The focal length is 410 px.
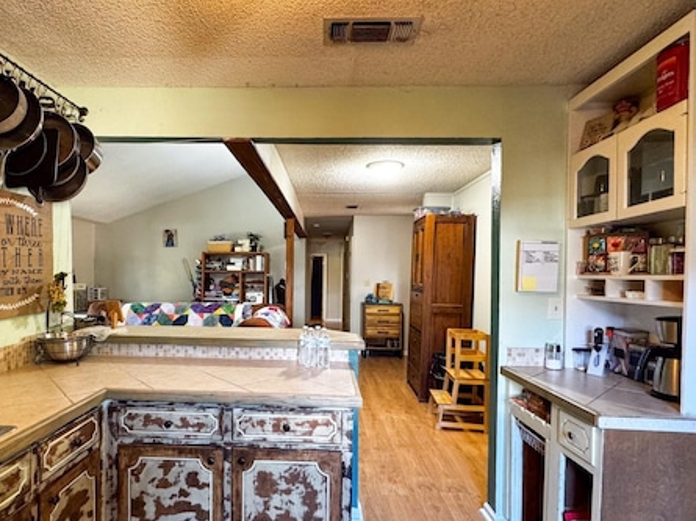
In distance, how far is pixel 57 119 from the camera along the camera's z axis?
1.72 m

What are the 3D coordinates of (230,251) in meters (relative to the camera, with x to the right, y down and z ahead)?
(-2.11, -0.14, 7.12)

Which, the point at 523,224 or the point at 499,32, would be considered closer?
the point at 499,32

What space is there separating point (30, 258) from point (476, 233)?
378cm

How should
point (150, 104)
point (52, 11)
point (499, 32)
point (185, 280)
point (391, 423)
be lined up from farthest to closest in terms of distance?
point (185, 280), point (391, 423), point (150, 104), point (499, 32), point (52, 11)

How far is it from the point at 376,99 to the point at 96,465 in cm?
210

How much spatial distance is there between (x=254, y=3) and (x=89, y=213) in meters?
6.36

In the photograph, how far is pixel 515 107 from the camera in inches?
89.4

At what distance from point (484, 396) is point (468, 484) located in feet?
4.31

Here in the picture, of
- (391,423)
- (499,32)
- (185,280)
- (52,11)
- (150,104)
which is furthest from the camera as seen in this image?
(185,280)

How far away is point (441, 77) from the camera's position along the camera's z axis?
215 cm

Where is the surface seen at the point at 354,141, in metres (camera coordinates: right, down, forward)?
(0.02, -0.61, 2.22)

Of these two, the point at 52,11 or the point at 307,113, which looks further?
the point at 307,113

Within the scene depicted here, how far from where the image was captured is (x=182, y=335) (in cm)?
216

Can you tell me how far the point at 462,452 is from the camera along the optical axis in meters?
3.08

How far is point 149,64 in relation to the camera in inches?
74.3

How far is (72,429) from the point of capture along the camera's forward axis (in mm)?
1311

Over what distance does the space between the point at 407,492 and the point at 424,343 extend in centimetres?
196

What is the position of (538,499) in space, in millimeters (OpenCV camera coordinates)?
(974, 1252, 2195)

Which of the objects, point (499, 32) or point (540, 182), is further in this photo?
point (540, 182)

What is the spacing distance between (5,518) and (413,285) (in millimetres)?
4194

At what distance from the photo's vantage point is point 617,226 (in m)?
2.17

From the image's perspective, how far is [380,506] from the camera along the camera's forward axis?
2307mm
